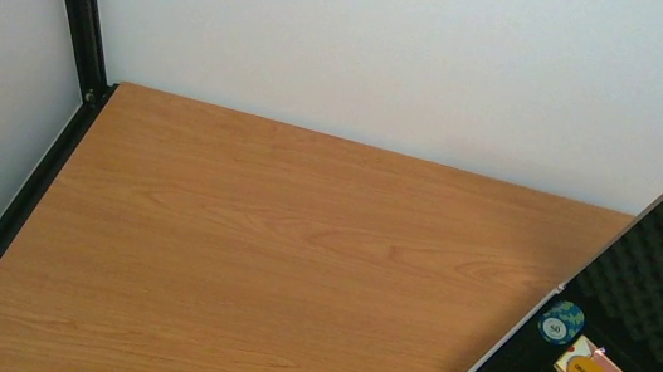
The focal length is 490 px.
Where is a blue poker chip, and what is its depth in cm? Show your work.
Position in the image: (561, 322)
Edge pixels: (545, 338), (577, 306)
Apparent span = sqrt((577 - 545)^2 + (338 - 306)^2) = 45 px
Actual span: about 5.6 cm
Distance from the camera = focal length * actual span / apparent span = 490 * 5.6 / 45 = 61.0 cm
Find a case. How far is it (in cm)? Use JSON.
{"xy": [644, 300], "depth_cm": 52.5}
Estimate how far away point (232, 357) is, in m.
0.492
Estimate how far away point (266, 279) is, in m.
0.559
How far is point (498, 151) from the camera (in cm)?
74.0
